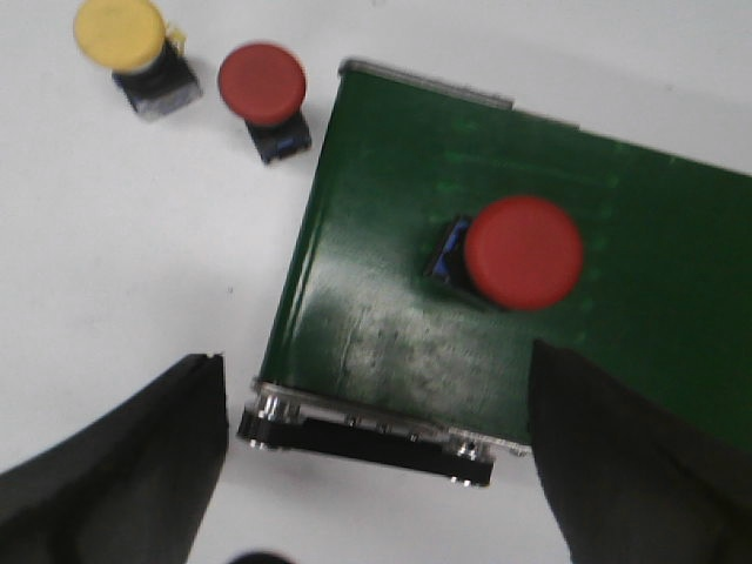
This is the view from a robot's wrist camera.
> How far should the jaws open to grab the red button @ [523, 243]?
approx. 0.041 m
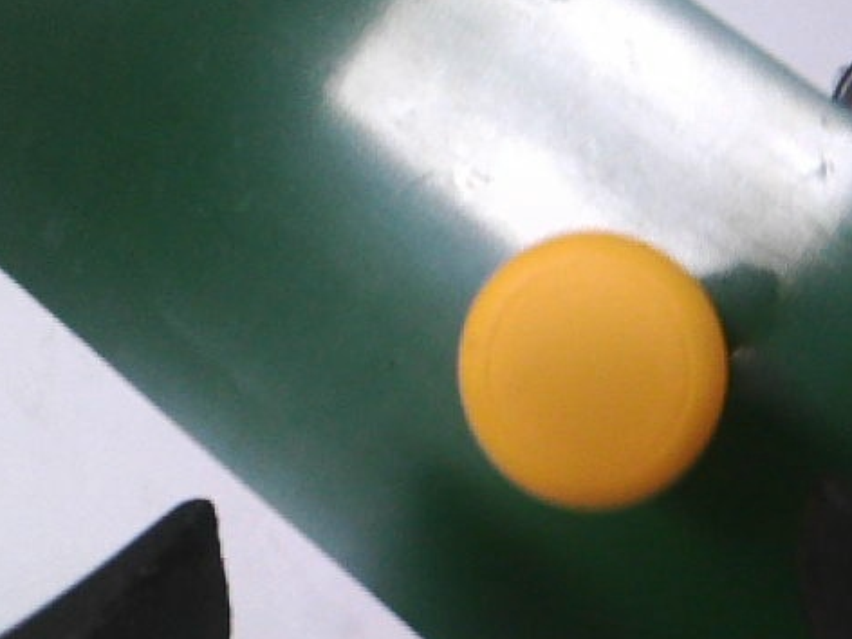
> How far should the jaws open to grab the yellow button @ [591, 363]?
approx. 0.036 m
